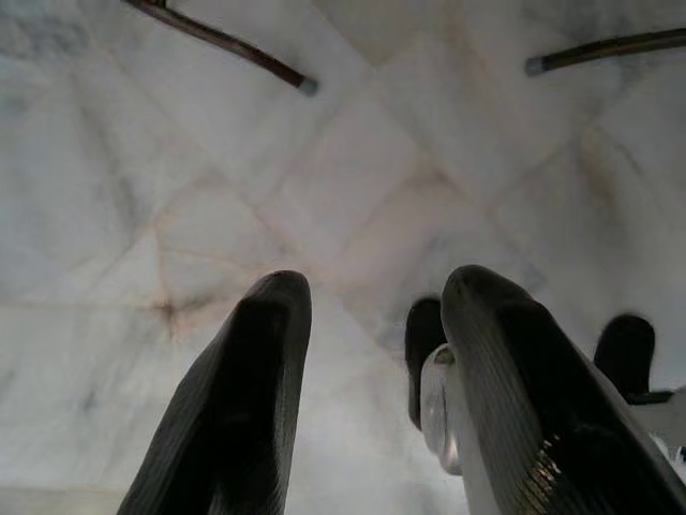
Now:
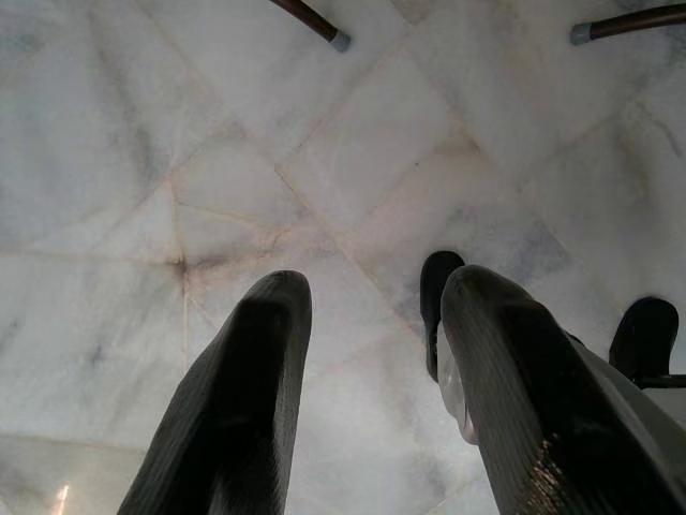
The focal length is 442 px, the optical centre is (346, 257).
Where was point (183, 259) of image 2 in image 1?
[169, 302]
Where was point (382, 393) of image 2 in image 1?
[370, 423]
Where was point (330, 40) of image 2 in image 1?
[297, 86]
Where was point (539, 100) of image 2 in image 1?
[502, 130]
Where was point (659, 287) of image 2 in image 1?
[634, 304]
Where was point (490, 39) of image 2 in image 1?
[450, 75]
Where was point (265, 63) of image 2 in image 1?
[238, 111]
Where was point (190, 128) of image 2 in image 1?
[170, 176]
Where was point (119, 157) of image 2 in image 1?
[105, 207]
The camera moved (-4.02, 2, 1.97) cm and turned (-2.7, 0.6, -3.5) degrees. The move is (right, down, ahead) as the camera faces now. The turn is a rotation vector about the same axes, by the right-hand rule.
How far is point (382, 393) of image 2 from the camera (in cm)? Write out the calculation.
Same point in image 1: (370, 423)
Lens distortion: small
Without the rotation = (370, 423) rotated by (2.7, -0.6, 3.5) degrees = (356, 401)
Parallax in x = 356 − 382 = -26 px
Pixels from centre = 356 − 346 = 10 px
Depth = (focal length × move right − pixels from centre × move ahead) / parallax = (442 × (-4.02) − 10 × 1.97) / (-26) = (-1776.84 − 19.7) / (-26) = -1796.54 / (-26) = 69.1 cm
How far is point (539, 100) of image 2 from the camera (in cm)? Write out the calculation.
Same point in image 1: (502, 130)
Lens distortion: small
Without the rotation = (502, 130) rotated by (2.7, -0.6, 3.5) degrees = (507, 117)
Parallax in x = 507 − 539 = -32 px
Pixels from centre = 507 − 346 = 161 px
Depth = (focal length × move right − pixels from centre × move ahead) / parallax = (442 × (-4.02) − 161 × 1.97) / (-32) = (-1776.84 − 317.17) / (-32) = -2094.01 / (-32) = 65.4 cm
